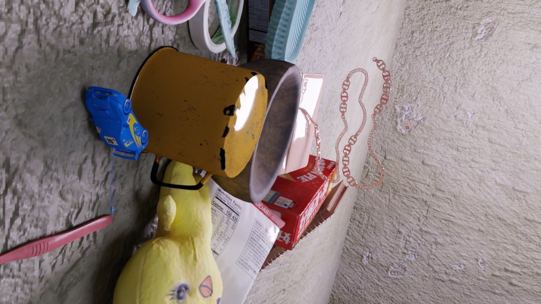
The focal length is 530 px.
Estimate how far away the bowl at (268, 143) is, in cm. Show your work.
Opposite edges: (277, 59), (241, 200)
Actual size ~ 16.4 cm
Size in pixels = sqrt((277 - 241)**2 + (200 - 59)**2) = 146 px
Distance from the camera = focal length * actual size / size in pixels = 530 * 16.4 / 146 = 59.5 cm
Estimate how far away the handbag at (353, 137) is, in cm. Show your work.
Opposite edges: (373, 57), (373, 187)
Actual size ~ 18.9 cm
Size in pixels = 187 - 57 = 130 px
Distance from the camera = focal length * actual size / size in pixels = 530 * 18.9 / 130 = 77.1 cm
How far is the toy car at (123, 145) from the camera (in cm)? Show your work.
Opposite edges: (84, 96), (113, 213)
Actual size ~ 9.2 cm
Size in pixels = sqrt((113 - 84)**2 + (213 - 96)**2) = 121 px
Distance from the camera = focal length * actual size / size in pixels = 530 * 9.2 / 121 = 40.3 cm
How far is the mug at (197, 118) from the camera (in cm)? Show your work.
Opposite edges: (175, 48), (175, 188)
Actual size ~ 12.5 cm
Size in pixels = 188 - 48 = 140 px
Distance from the camera = focal length * actual size / size in pixels = 530 * 12.5 / 140 = 47.3 cm
